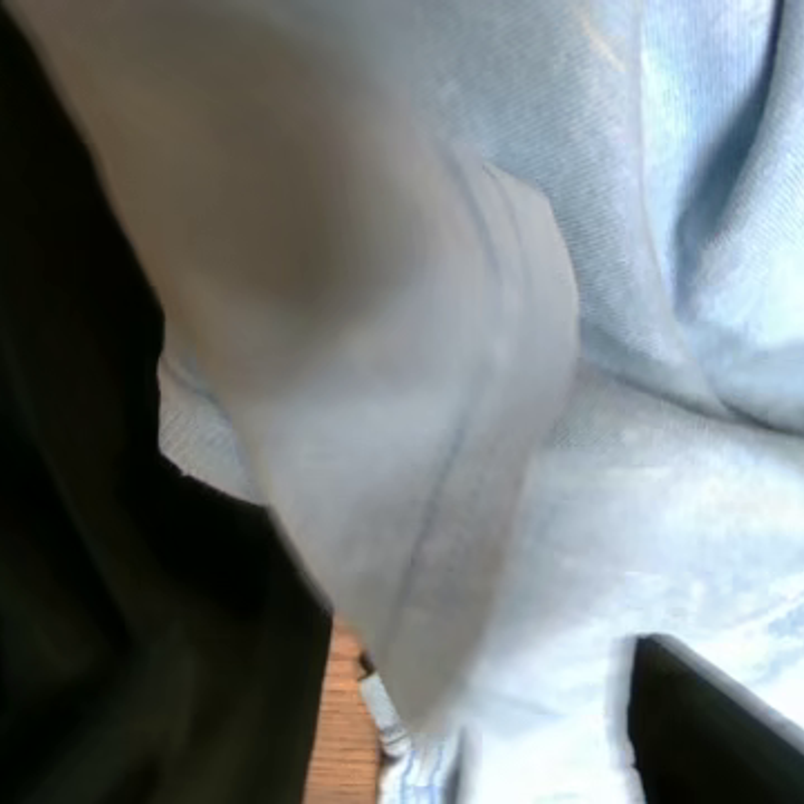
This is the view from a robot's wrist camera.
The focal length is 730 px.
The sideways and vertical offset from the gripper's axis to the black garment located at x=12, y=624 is 9.0 cm to the left and 4.4 cm down.
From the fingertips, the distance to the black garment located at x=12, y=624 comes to 11.3 cm.
